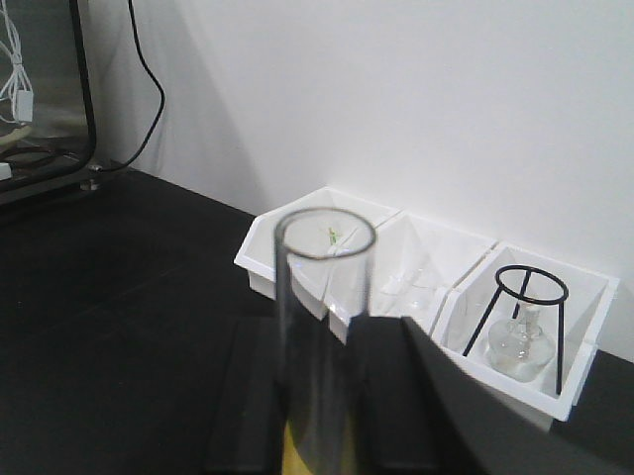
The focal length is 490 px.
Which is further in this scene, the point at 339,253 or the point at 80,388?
the point at 80,388

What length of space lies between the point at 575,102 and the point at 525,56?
0.084 meters

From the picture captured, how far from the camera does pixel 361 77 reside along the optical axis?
774mm

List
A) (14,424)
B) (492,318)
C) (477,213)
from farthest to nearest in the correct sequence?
(477,213) → (492,318) → (14,424)

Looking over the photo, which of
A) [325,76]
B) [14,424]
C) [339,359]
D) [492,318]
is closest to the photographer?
[339,359]

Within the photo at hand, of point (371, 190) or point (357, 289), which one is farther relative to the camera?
point (371, 190)

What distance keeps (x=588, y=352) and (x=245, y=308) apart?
0.447 m

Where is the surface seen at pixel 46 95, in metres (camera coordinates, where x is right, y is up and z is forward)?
(-0.535, 0.249, 0.971)

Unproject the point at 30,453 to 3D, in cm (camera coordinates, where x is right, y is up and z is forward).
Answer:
(-29.0, -23.5, 49.5)

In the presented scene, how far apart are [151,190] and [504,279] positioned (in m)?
0.808

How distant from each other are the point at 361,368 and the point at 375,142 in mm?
723

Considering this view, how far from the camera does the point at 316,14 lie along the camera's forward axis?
2.575 ft

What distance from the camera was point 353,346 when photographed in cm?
10.1

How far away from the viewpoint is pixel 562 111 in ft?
2.033

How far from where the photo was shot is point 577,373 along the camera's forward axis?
1.652ft

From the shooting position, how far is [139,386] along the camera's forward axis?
0.583 meters

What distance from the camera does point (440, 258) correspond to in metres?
0.779

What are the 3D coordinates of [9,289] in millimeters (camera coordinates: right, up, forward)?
(-470, -104, 751)

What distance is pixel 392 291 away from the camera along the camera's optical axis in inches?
30.44

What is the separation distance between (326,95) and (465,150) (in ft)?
0.835

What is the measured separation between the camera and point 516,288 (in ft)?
2.090

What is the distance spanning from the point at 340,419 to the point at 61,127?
1075 mm

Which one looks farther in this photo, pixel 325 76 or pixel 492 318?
pixel 325 76
